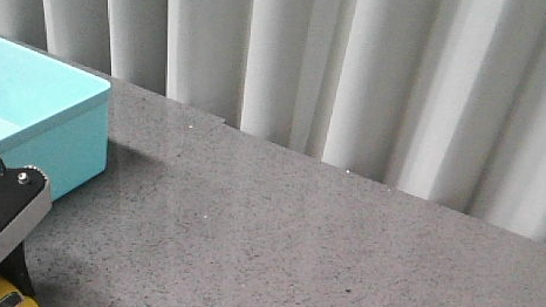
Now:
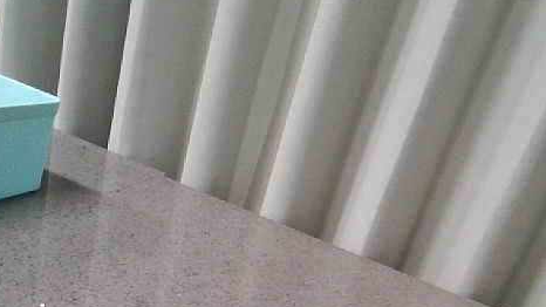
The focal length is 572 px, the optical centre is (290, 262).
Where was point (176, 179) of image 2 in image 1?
[236, 126]
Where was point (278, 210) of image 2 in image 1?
[340, 153]
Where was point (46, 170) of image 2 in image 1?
[109, 140]
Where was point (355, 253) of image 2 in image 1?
[422, 198]
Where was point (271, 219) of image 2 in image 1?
[333, 165]
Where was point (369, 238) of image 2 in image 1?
[436, 183]
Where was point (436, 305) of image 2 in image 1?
[506, 257]
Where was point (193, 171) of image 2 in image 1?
[252, 118]
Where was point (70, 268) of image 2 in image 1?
[142, 268]
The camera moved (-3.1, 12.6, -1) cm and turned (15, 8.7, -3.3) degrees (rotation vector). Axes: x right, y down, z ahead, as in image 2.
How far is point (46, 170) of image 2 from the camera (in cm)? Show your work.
Match in image 1: (109, 140)
Lens distortion: small
With the camera's turn undone = (109, 140) rotated by (-15, -8.7, 3.3) degrees = (17, 276)
Disparity in y = 276 − 170 = 106 px
Pixels from centre = 276 − 262 = 14 px
Depth = (focal length × move down − pixels from centre × move ahead) ÷ disparity = (572 × 12.6 − 14 × (-1)) ÷ 106 = (7207.2 − (-14)) ÷ 106 = 7221.2 ÷ 106 = 68.1 cm
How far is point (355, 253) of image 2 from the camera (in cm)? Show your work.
Match in image 1: (422, 198)
Lens distortion: small
With the camera's turn undone = (422, 198) rotated by (-15, -8.7, 3.3) degrees = (332, 354)
Disparity in y = 354 − 253 = 101 px
Pixels from centre = 354 − 262 = 92 px
Depth = (focal length × move down − pixels from centre × move ahead) ÷ disparity = (572 × 12.6 − 92 × (-1)) ÷ 101 = (7207.2 − (-92)) ÷ 101 = 7299.2 ÷ 101 = 72.3 cm
